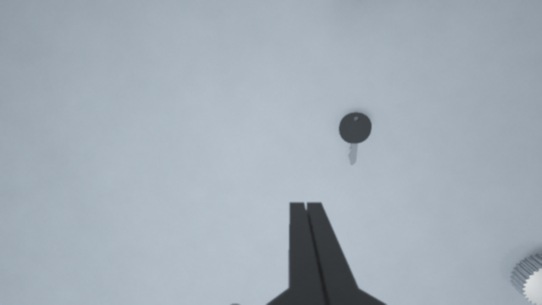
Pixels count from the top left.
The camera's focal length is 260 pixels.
### What depth does the camera see point 152,74 at?
Options: 341 millimeters | 216 millimeters | 540 millimeters
216 millimeters

### From the camera, how far is the key located at 355,131?
Options: 215 millimeters | 461 millimeters
215 millimeters

### Can you tell how far point 462,298 is from the camera?
Options: 260 millimeters | 138 millimeters
260 millimeters

### Is distance camera to point 445,115 smaller than 400 millimeters?
Options: Yes | No
Yes

### Can you tell how far point 179,65 is from the camera?
Options: 96 millimeters | 142 millimeters | 64 millimeters | 212 millimeters
212 millimeters

### Tell me the distance from the viewpoint to point 307,105.
Options: 214 millimeters | 426 millimeters
214 millimeters

